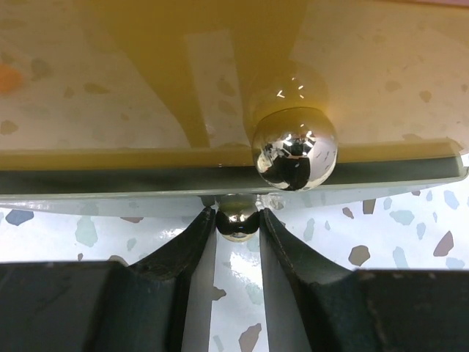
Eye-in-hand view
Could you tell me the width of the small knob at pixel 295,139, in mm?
22 millimeters
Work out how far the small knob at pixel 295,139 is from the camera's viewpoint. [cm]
7.2 centimeters
